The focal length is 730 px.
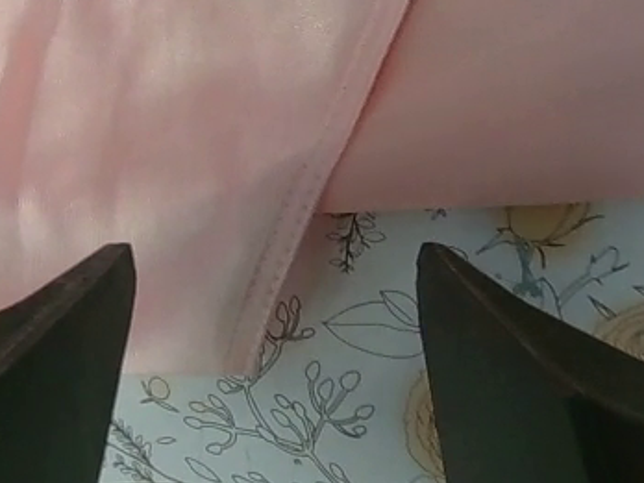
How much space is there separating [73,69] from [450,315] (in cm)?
12.1

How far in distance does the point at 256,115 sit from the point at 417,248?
4.9 centimetres

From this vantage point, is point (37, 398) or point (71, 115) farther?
point (71, 115)

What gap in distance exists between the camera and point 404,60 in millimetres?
155

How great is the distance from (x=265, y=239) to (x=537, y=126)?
6.7cm

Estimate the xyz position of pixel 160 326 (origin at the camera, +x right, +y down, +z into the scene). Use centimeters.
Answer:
(-4.3, 2.3, 19.5)

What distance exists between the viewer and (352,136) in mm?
162

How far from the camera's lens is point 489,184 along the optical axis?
0.15m

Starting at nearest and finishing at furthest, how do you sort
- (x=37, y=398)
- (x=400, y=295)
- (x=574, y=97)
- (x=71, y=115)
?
(x=37, y=398) < (x=574, y=97) < (x=400, y=295) < (x=71, y=115)

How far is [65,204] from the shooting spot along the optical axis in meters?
0.20

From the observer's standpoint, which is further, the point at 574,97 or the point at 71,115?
the point at 71,115

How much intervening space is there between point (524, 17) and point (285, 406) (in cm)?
11.0

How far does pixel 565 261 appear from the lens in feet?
0.51

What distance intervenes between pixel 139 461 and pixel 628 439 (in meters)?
0.18

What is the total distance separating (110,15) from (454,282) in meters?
0.11

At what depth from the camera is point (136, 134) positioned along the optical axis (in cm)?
18.5

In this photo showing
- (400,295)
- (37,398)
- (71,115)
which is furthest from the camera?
(71,115)

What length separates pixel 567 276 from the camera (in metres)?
0.15

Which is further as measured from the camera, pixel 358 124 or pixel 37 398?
pixel 358 124

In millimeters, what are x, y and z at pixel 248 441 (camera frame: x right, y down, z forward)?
(-20, 52, 197)

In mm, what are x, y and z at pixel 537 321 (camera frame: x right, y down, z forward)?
(30, 11, 105)

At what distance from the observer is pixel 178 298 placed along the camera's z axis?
0.19 metres

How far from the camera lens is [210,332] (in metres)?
0.19
